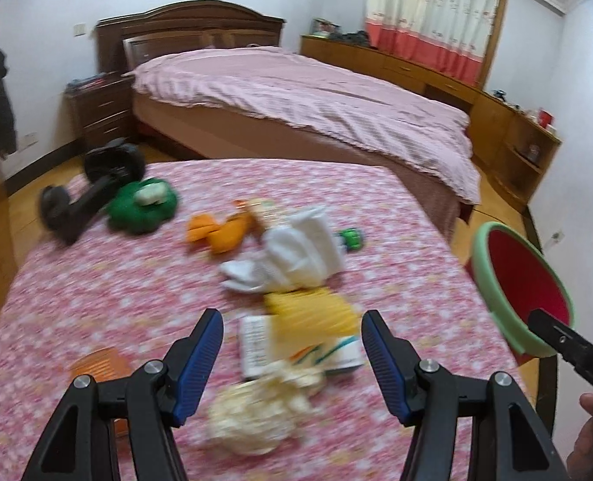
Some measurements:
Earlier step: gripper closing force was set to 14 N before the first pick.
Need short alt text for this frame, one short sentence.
Gripper fingers above a cluttered pink tabletop in a bedroom.
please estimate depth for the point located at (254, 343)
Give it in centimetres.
18.2 cm
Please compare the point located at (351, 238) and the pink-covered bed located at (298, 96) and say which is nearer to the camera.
The point located at (351, 238)
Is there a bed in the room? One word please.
Yes
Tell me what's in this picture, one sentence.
A gripper with black and blue fingers is over a pink patterned surface with cloths, a dumbbell and other small items, with a bed and wooden furniture behind it.
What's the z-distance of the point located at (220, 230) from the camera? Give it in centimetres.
25.5 cm
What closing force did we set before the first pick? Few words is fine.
14 N
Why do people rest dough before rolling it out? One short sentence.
Resting relaxes the gluten so the dough rolls out without springing back.
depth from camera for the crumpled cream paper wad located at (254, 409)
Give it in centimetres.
13.1 cm
